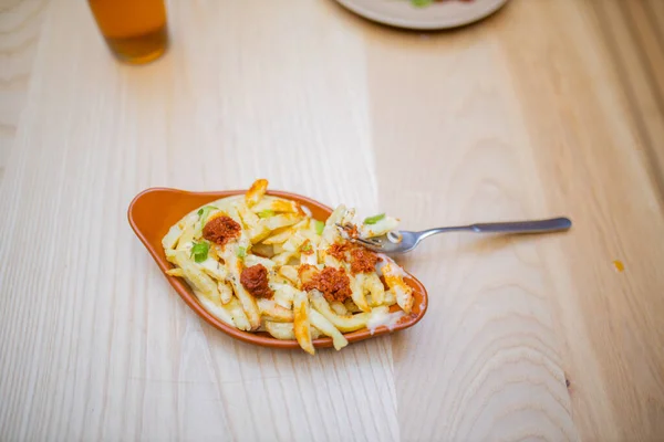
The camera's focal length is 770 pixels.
Question: The metal fork @ [415, 238] and the fork handle @ [524, 227]: which is the larger item?
Answer: The metal fork

Question: Check whether the orange ceramic plate @ [182, 203] measures more than 20 cm from side to side.
Answer: No

Question: Looking at the pile of french fries @ [283, 263], how wide is it? Roughly is fine.
Answer: 10 cm

Question: Which measures more along its longest side: the pile of french fries @ [283, 263] or the orange ceramic plate @ [182, 203]?
Answer: The orange ceramic plate

